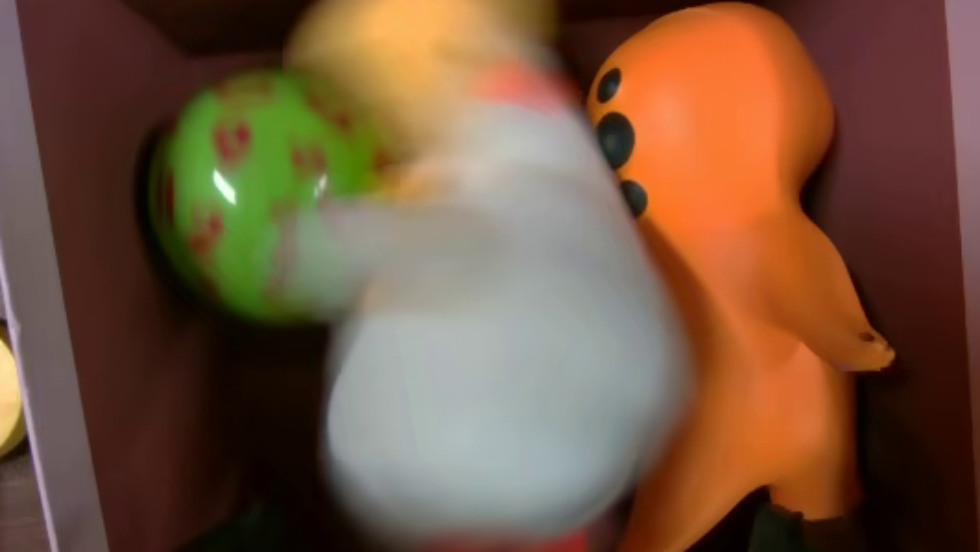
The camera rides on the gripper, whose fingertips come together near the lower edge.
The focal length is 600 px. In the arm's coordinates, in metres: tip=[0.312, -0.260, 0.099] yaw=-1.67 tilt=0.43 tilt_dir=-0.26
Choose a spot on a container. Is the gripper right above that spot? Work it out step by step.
Container: at (11, 320)
Going straight down, the gripper lands at: (508, 493)
Offset right in the picture: about -0.091 m
Offset up in the picture: about 0.033 m
Picture right, in the arm's axes = (cos(yaw), sin(yaw)) = (cos(-1.67), sin(-1.67)) = (-0.099, -0.995)
Picture up, in the arm's axes = (-sin(yaw), cos(yaw)) = (0.995, -0.099)
Move = offset right * picture right + offset up * picture up = -0.091 * (-0.099, -0.995) + 0.033 * (0.995, -0.099) = (0.042, 0.087) m
Goal = tip + move = (0.312, -0.260) + (0.042, 0.087) = (0.354, -0.173) m
Length of the move = sqrt(0.042^2 + 0.087^2) = 0.097 m
Lined up (within 0.02 m)? 0.097 >= 0.02, so no
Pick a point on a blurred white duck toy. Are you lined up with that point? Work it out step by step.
Blurred white duck toy: at (482, 357)
Going straight down, the gripper lands at: (508, 493)
Offset right in the picture: about -0.006 m
Offset up in the picture: about 0.026 m
Picture right, in the arm's axes = (cos(yaw), sin(yaw)) = (cos(-1.67), sin(-1.67)) = (-0.099, -0.995)
Picture up, in the arm's axes = (-sin(yaw), cos(yaw)) = (0.995, -0.099)
Move = offset right * picture right + offset up * picture up = -0.006 * (-0.099, -0.995) + 0.026 * (0.995, -0.099) = (0.026, 0.003) m
Goal = tip + move = (0.312, -0.260) + (0.026, 0.003) = (0.338, -0.257) m
Length of the move = sqrt(0.026^2 + 0.003^2) = 0.026 m
Lined up (within 0.02 m)? 0.026 >= 0.02, so no
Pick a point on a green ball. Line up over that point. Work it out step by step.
Green ball: at (224, 218)
Going straight down, the gripper lands at: (508, 493)
Offset right in the picture: about -0.062 m
Offset up in the picture: about 0.054 m
Picture right, in the arm's axes = (cos(yaw), sin(yaw)) = (cos(-1.67), sin(-1.67)) = (-0.099, -0.995)
Picture up, in the arm's axes = (-sin(yaw), cos(yaw)) = (0.995, -0.099)
Move = offset right * picture right + offset up * picture up = -0.062 * (-0.099, -0.995) + 0.054 * (0.995, -0.099) = (0.060, 0.056) m
Goal = tip + move = (0.312, -0.260) + (0.060, 0.056) = (0.372, -0.204) m
Length of the move = sqrt(0.060^2 + 0.056^2) = 0.082 m
Lined up already (within 0.02 m)? 0.082 >= 0.02, so no
